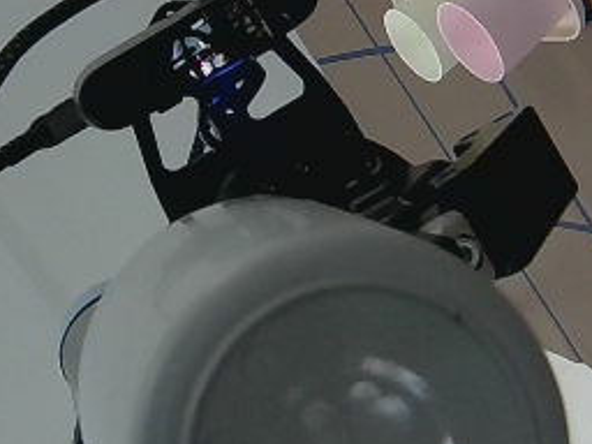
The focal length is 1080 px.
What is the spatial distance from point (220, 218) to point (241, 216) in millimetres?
12

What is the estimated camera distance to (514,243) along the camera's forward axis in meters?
0.265

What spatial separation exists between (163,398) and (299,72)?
0.219 metres

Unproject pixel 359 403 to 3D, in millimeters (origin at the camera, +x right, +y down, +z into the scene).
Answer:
(8, 23, 141)

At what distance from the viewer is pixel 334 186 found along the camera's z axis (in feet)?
1.056

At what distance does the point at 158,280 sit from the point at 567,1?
74.7 cm

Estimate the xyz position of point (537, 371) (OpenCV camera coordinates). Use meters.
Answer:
(0.032, 0.019, 0.146)

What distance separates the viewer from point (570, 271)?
124.4cm

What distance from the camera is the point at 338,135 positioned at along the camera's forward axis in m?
0.328

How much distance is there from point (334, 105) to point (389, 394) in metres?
0.199

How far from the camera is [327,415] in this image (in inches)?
5.52

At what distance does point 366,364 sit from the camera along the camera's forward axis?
14.0cm

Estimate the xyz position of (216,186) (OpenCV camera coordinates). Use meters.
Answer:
(-0.025, -0.011, 0.337)

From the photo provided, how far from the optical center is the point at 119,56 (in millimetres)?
336

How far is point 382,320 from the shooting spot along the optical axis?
139 millimetres

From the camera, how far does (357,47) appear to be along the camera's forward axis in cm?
133.1
